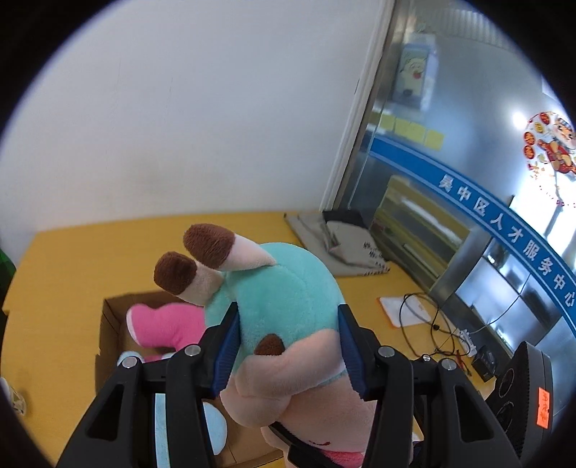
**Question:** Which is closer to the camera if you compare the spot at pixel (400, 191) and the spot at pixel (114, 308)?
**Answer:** Should be the spot at pixel (114, 308).

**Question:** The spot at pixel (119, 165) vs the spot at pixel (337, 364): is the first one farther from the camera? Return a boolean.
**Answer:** true

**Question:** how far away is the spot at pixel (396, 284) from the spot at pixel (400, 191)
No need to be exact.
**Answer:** I'd say 15 in.

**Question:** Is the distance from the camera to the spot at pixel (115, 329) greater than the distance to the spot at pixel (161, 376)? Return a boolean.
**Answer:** true

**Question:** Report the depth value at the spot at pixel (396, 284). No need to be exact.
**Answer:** Its depth is about 28 in.

